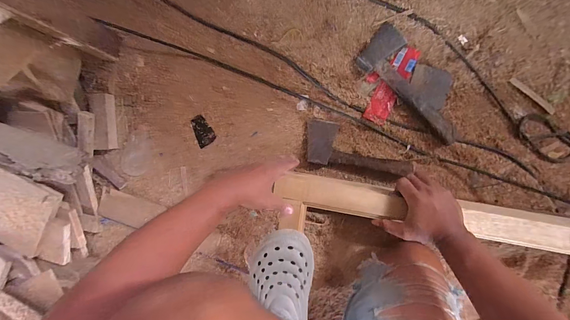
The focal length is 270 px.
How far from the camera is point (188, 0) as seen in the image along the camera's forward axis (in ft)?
2.44

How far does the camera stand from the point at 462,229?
0.48 m

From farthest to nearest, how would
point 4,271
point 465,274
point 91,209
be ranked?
point 91,209 → point 4,271 → point 465,274

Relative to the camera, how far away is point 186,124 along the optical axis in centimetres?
73.4

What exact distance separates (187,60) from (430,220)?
0.68 m

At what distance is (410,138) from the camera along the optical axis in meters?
0.68

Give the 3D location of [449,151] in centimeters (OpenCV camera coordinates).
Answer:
(40.4, -2.2, 66.4)

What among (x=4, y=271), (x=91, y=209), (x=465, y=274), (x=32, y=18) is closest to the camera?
(x=465, y=274)

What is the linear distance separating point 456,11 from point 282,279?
745 millimetres

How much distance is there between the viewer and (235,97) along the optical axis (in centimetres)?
71.8

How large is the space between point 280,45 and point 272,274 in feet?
1.79

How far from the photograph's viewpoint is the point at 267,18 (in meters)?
0.70

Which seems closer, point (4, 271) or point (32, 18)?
point (32, 18)

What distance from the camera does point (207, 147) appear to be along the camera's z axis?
28.98 inches

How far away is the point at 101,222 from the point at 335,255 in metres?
0.65

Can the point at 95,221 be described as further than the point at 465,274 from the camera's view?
Yes

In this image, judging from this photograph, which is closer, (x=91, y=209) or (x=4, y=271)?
(x=4, y=271)

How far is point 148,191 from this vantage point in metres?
0.75

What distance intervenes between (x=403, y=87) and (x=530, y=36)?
1.088 ft

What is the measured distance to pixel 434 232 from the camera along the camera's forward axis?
1.565ft

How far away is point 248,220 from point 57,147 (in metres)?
0.45

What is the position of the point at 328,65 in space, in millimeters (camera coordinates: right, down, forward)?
(110, -242, 687)

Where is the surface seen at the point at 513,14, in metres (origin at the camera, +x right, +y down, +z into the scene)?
(0.557, -0.355, 0.656)
